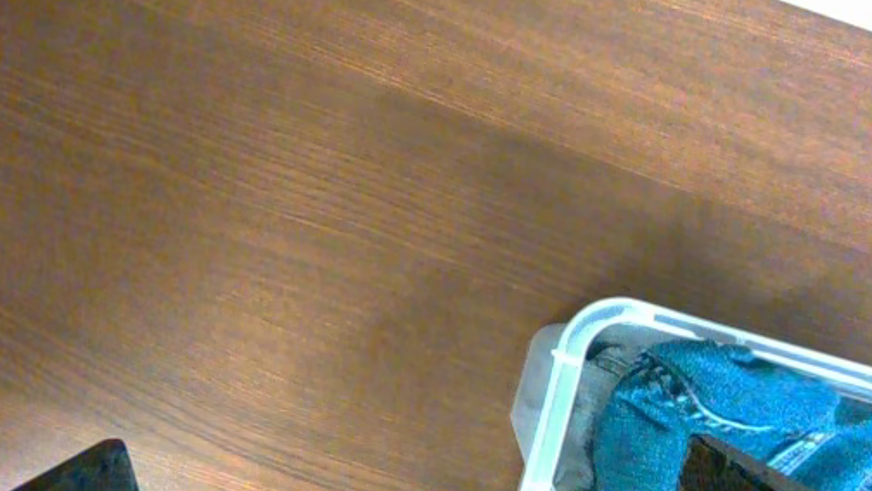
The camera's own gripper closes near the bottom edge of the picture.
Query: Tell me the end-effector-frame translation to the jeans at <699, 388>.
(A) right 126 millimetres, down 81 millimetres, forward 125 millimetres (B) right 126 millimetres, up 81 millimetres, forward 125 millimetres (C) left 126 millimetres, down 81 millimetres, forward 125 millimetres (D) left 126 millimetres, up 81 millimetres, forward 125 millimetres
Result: A
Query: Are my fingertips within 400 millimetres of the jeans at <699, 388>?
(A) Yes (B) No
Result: A
